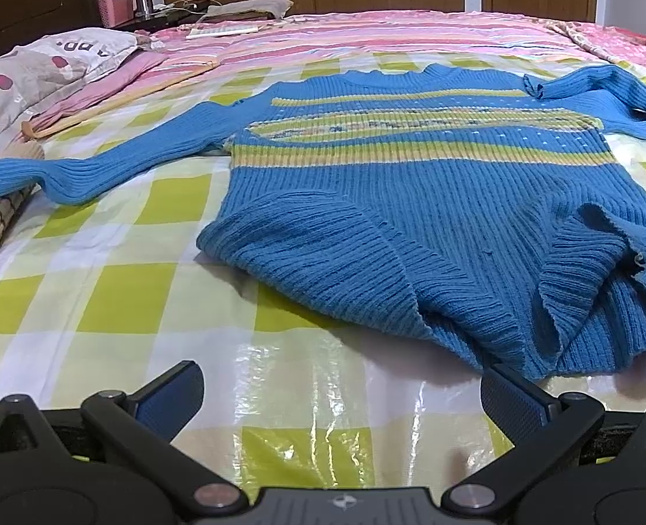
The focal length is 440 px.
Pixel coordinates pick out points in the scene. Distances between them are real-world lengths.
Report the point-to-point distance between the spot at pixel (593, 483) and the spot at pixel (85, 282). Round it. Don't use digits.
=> twenty-nine centimetres
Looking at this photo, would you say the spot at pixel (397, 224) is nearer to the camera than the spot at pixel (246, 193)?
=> yes
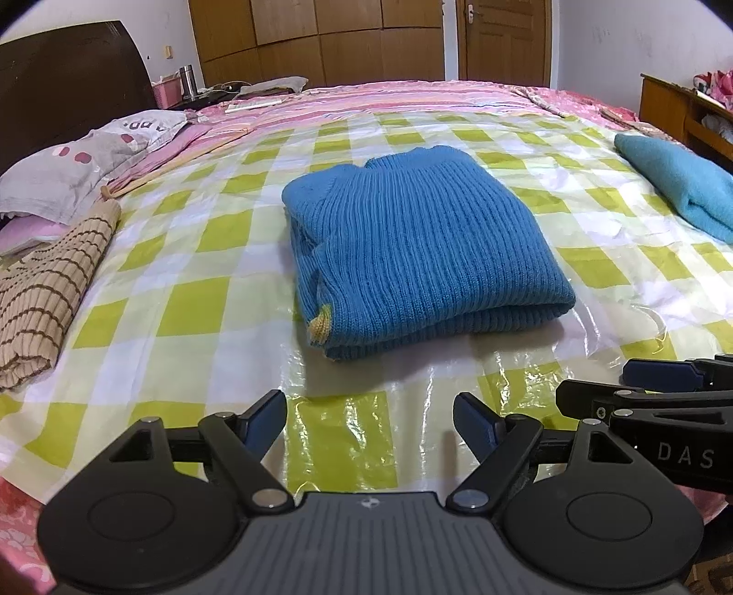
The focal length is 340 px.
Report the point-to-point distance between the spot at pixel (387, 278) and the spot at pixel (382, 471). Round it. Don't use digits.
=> ten centimetres
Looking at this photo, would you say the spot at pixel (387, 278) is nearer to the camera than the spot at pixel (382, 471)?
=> no
